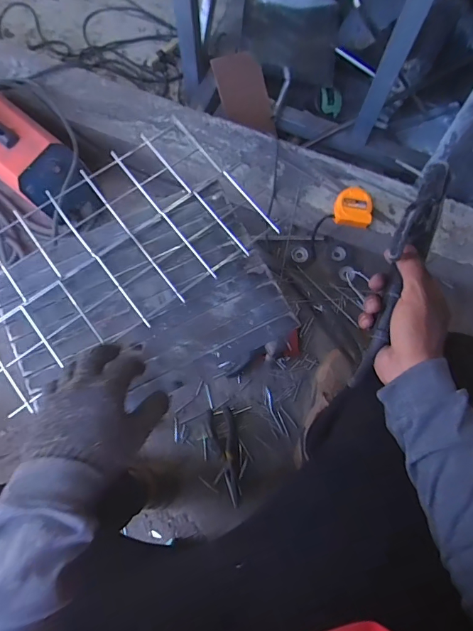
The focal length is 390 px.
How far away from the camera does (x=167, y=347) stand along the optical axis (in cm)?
51.0

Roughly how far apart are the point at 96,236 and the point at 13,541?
14.94 inches

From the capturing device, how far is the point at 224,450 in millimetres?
833

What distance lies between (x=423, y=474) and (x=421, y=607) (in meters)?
0.194

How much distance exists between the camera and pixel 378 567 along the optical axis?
47.1 centimetres

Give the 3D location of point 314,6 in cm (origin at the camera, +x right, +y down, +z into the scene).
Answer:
(24.2, -96.3, 122.5)

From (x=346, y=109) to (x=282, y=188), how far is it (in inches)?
24.14

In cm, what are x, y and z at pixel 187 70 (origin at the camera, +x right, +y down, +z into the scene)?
(-14.2, -71.2, 114.4)

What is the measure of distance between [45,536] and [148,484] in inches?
19.77

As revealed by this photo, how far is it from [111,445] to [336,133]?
1129mm

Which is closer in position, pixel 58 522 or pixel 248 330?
pixel 58 522

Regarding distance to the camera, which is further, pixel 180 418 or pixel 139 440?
pixel 180 418

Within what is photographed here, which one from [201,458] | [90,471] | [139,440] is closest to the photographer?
[90,471]

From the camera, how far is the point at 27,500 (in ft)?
0.943

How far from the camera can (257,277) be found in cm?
53.3

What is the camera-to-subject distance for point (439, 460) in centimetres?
34.0

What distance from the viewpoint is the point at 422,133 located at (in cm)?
132.3

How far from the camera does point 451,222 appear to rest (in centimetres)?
85.3

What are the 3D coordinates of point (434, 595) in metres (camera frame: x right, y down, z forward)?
(0.212, 0.300, 0.422)

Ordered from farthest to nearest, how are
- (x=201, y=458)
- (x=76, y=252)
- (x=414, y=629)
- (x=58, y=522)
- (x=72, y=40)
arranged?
1. (x=72, y=40)
2. (x=201, y=458)
3. (x=76, y=252)
4. (x=414, y=629)
5. (x=58, y=522)

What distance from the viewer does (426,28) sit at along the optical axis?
111.6cm

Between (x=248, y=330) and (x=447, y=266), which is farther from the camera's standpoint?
(x=447, y=266)

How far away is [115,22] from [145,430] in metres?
1.701
